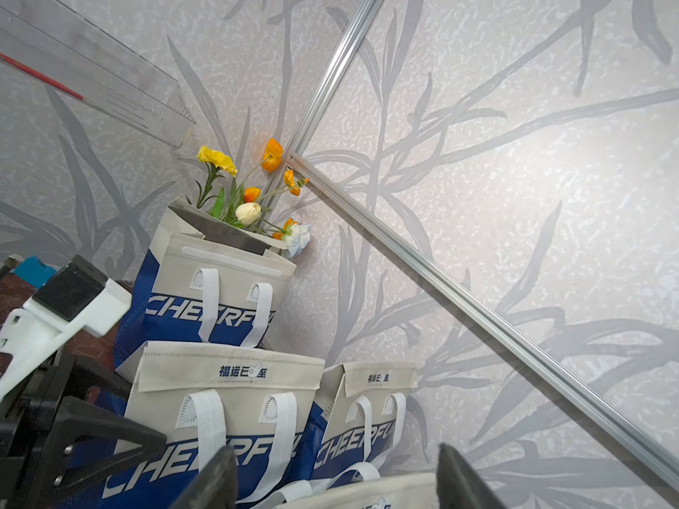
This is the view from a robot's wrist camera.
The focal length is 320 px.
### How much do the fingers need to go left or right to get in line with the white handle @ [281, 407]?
left: 0.058 metres

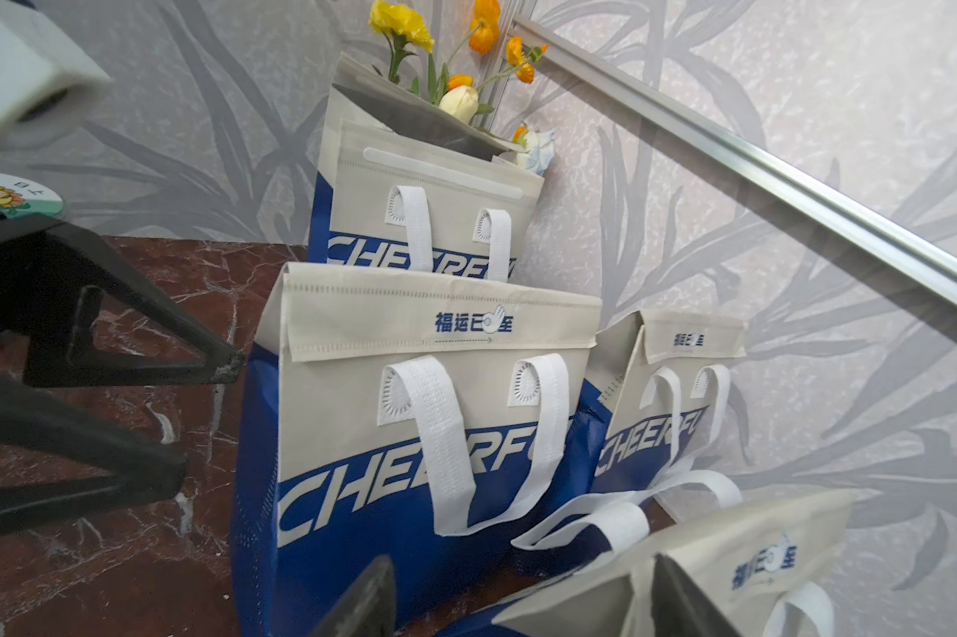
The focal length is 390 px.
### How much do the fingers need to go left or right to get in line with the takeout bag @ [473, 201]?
left: 0.049 metres

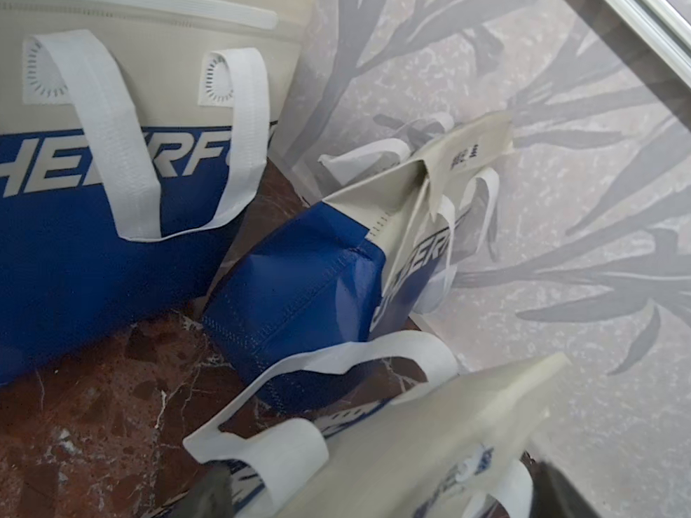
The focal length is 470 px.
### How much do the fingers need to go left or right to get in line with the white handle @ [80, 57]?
left: 0.135 metres

